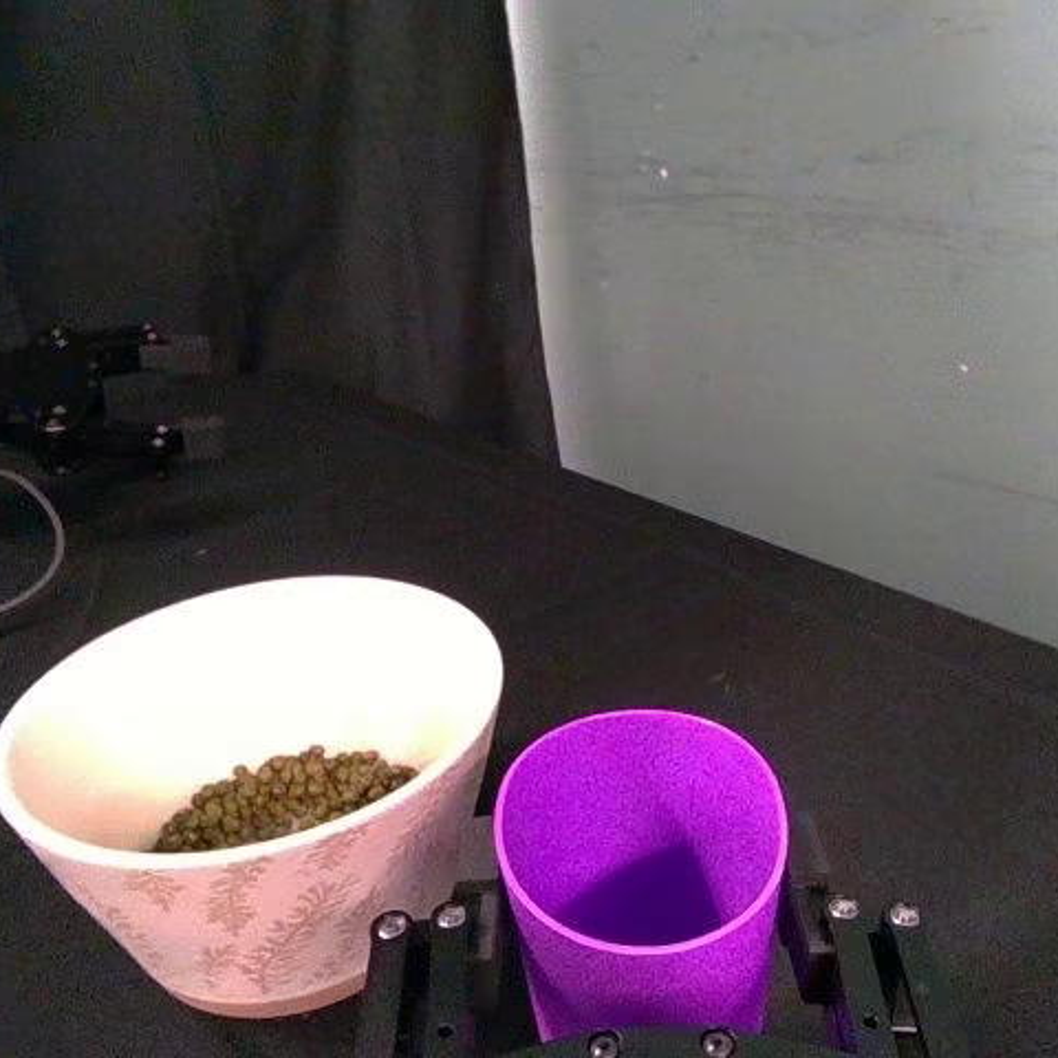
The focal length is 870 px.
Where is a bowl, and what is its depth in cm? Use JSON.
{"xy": [250, 673], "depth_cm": 29.3}
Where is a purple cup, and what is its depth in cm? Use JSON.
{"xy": [640, 816], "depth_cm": 17.1}
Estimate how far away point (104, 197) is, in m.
0.765
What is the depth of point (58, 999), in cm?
23.9
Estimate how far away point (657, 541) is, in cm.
49.1
